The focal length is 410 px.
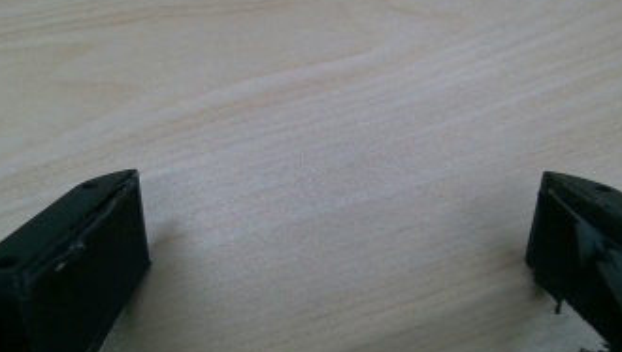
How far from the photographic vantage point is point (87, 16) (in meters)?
0.130

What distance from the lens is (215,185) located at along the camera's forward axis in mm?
107

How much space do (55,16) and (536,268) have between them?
158mm

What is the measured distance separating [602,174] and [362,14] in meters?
0.084

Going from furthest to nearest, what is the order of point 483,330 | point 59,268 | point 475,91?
1. point 475,91
2. point 483,330
3. point 59,268

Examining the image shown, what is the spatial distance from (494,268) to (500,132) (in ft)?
0.128

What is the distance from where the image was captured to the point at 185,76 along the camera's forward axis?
12.1 cm

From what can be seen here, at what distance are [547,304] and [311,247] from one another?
2.22 inches

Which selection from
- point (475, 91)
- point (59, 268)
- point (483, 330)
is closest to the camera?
point (59, 268)

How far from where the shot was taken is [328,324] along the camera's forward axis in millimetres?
93

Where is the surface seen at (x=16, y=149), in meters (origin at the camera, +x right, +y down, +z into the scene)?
(-0.081, -0.007, 0.109)

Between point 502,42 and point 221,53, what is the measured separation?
0.089 m

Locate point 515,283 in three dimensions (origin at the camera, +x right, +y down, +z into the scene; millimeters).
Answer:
(48, 25, 98)

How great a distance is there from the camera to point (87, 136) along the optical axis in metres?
0.112

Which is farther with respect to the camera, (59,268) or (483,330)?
(483,330)

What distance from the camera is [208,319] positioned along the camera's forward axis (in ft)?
0.305

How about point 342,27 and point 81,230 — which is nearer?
point 81,230

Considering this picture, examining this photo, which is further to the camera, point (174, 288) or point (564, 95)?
point (564, 95)

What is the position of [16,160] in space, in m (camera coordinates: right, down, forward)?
(-0.080, -0.004, 0.108)

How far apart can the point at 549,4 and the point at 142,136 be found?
0.451 feet

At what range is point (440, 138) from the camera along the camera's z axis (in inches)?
4.50

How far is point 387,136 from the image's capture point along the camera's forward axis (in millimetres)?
114

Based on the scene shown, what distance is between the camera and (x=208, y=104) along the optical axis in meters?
0.117
